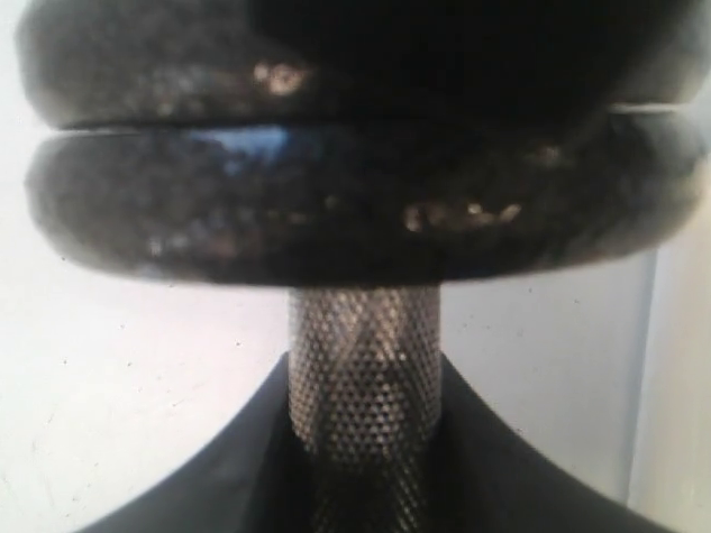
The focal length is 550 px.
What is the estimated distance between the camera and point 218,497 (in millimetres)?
68

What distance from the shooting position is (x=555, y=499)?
0.07m

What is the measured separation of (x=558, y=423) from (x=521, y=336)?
0.99 inches

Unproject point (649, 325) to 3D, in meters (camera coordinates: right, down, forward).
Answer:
(0.079, 0.016, 0.150)

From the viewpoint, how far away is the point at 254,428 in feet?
0.28

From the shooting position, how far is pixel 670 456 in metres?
0.15

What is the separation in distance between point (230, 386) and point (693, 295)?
0.14m

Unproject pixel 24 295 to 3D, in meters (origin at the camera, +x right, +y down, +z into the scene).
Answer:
(-0.122, 0.011, 0.206)

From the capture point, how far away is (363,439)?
8.0 centimetres

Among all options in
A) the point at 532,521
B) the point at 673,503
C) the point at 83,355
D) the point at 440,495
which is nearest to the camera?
the point at 532,521

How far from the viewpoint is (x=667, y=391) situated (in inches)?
5.85

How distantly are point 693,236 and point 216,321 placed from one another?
0.14 m

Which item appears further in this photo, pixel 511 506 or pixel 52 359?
pixel 52 359

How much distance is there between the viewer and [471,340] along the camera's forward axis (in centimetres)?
16.0

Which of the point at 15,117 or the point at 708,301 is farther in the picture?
the point at 15,117

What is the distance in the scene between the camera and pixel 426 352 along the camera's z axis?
82 millimetres

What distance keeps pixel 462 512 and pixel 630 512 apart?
1.9 cm

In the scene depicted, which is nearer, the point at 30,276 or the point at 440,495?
the point at 440,495

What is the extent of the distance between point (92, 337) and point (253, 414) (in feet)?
0.42

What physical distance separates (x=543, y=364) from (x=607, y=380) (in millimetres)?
17

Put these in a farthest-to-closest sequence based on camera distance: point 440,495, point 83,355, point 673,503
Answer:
1. point 83,355
2. point 673,503
3. point 440,495

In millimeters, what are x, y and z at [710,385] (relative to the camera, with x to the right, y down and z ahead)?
(92, 31, 147)

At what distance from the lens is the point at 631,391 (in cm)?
15.1
